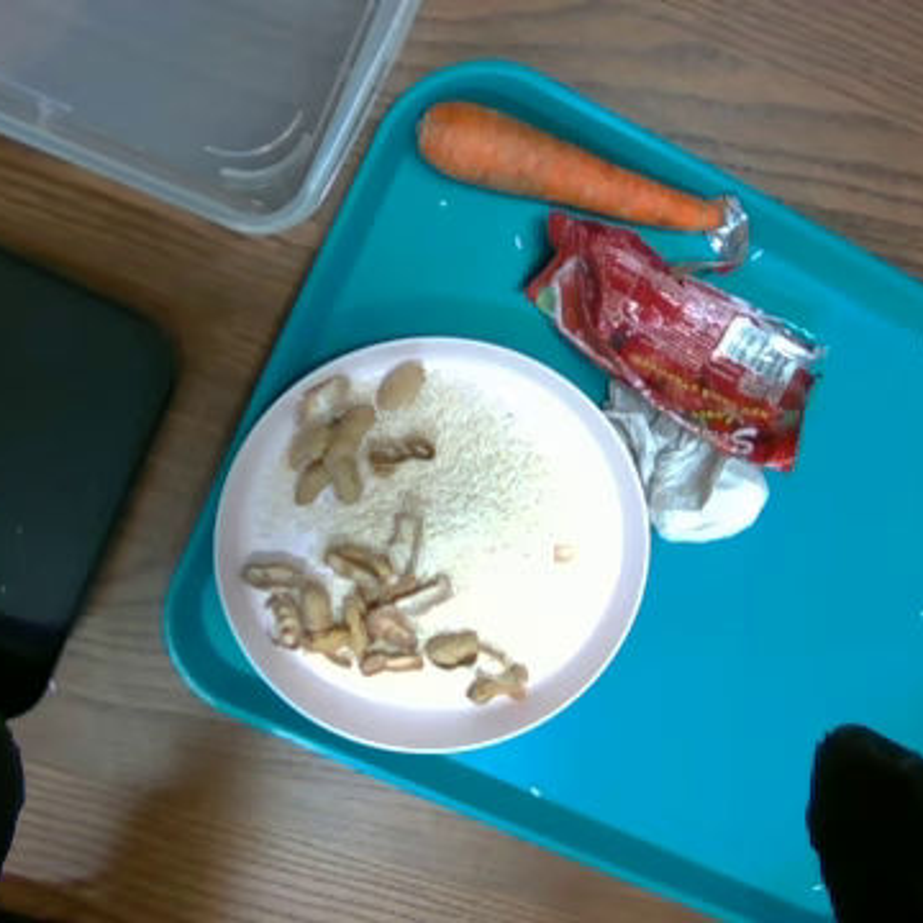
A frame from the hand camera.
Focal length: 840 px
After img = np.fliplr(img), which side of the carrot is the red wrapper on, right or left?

left

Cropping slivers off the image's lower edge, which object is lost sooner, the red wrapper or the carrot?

the red wrapper

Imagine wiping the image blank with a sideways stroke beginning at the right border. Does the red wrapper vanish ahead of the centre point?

yes

